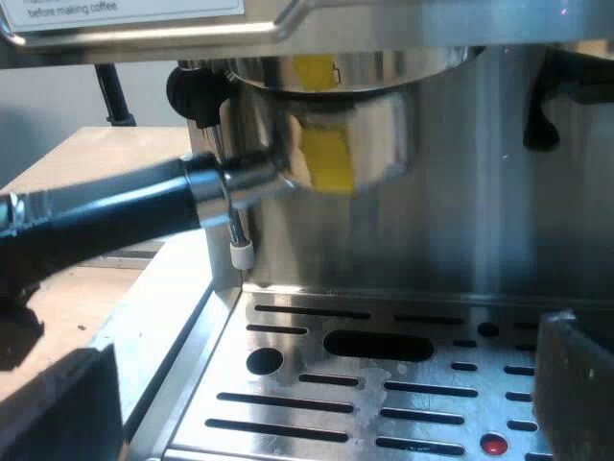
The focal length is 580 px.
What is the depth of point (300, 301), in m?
0.335
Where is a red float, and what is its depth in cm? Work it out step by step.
Location: (494, 444)
Endpoints: (480, 444), (507, 444)
Span in pixels = 507 - 480 = 27 px
True span ≈ 1.1 cm
Depth = focal length * true span / span in pixels = 580 * 1.1 / 27 = 23.6 cm
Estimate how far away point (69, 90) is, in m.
1.194
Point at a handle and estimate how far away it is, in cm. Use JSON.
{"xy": [115, 215], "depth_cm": 19.4}
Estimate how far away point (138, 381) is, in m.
0.303
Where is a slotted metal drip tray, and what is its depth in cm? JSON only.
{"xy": [317, 383], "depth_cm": 28.1}
